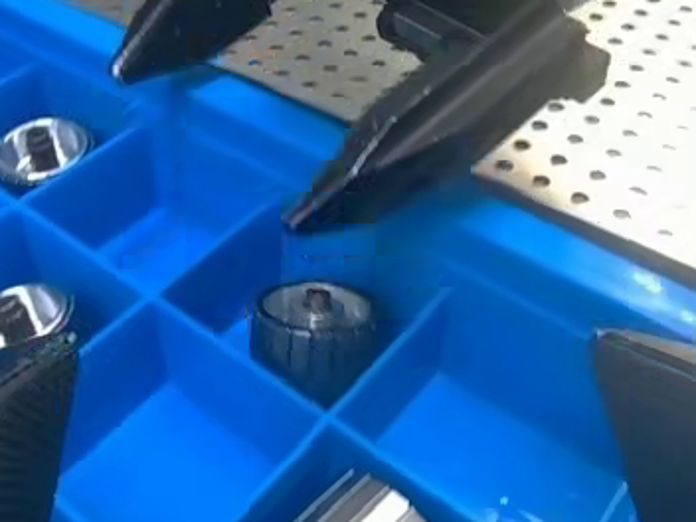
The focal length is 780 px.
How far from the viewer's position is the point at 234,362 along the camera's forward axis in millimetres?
184

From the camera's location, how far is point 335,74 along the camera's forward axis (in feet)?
1.12

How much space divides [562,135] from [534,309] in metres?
0.15

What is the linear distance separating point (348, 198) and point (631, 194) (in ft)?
0.55

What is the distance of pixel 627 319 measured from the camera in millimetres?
174

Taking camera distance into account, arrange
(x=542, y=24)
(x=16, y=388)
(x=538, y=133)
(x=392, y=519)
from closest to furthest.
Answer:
1. (x=16, y=388)
2. (x=392, y=519)
3. (x=542, y=24)
4. (x=538, y=133)

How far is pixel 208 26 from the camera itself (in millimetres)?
214

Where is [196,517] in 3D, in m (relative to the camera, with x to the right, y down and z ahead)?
(-0.037, 0.063, 0.186)

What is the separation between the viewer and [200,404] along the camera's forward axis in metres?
0.20

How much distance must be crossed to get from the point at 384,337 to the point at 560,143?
13.9 cm

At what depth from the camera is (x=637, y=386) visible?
9.7cm

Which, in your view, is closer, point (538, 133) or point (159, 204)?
point (159, 204)

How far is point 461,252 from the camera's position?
192 mm

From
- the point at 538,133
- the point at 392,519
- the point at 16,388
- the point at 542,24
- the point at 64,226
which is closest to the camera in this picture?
the point at 16,388

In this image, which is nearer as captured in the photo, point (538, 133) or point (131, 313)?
point (131, 313)

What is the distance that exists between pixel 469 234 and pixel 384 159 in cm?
3.2

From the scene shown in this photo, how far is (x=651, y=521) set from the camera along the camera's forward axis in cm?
9.3

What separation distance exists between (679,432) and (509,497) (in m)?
0.11

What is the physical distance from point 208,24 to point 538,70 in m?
0.09

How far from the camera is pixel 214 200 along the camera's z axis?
0.24m

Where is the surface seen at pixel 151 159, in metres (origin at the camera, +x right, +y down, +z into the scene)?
(-0.064, -0.033, 0.250)

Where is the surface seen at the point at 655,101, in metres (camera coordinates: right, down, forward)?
(0.127, -0.066, 0.343)

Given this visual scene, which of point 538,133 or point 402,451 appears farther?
point 538,133
